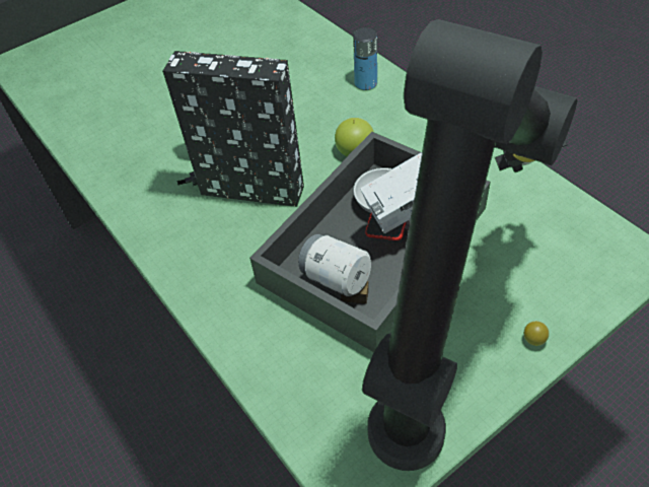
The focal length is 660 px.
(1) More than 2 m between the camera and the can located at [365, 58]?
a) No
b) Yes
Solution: a) No
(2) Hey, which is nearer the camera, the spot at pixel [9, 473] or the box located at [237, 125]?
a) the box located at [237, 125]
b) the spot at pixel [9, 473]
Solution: a) the box located at [237, 125]
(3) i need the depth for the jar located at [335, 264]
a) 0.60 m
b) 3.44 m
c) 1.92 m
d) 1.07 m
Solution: d) 1.07 m
